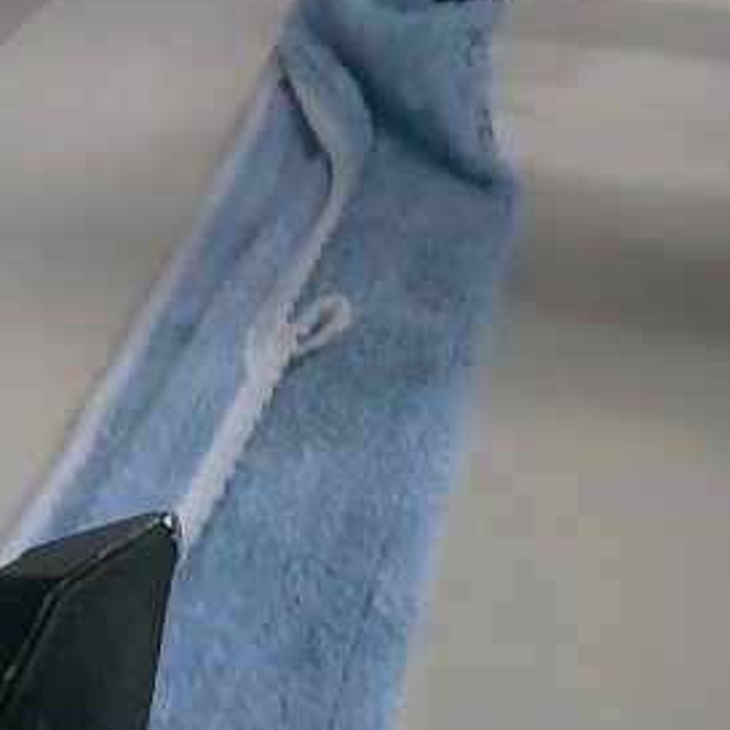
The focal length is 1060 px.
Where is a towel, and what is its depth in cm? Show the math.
Position in the image: (279, 399)
Edge pixels: (51, 476), (424, 570)
Size in the image = sqrt((424 - 51)**2 + (570 - 476)**2) = 385 px
Actual size ~ 9.9 cm
Distance from the camera = focal length * actual size / size in the image = 1060 * 9.9 / 385 = 27.3 cm
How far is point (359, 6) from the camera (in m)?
0.408
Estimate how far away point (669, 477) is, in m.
0.282
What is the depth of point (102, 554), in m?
0.084
